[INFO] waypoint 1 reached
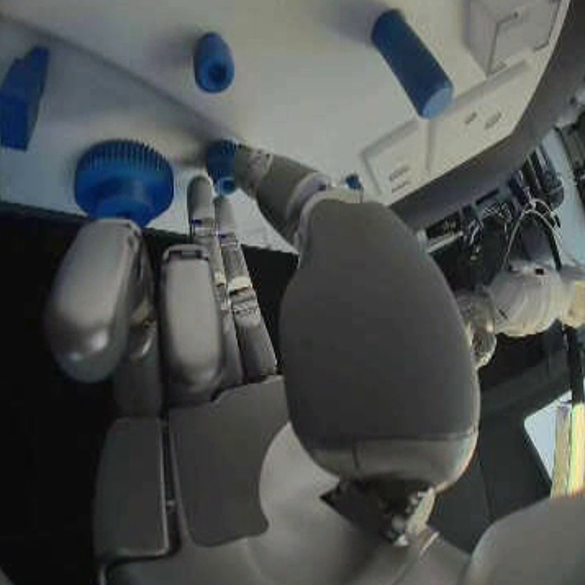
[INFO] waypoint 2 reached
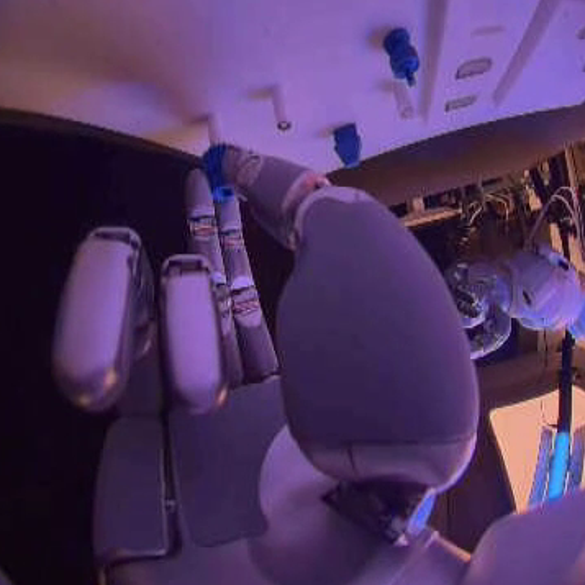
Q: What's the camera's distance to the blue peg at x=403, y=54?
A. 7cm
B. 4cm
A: A
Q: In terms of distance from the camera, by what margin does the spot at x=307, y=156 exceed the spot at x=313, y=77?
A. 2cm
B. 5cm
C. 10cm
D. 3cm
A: C
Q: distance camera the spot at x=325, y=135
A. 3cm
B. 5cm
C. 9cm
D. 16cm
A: D
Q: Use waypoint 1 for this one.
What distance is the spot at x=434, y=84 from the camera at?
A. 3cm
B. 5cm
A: B
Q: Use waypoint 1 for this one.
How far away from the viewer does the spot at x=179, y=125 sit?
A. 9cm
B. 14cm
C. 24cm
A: A
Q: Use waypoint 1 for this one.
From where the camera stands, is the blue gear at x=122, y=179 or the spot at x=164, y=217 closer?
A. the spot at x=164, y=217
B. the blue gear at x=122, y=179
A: B
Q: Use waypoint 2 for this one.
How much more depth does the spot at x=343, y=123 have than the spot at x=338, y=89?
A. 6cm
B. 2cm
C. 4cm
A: C
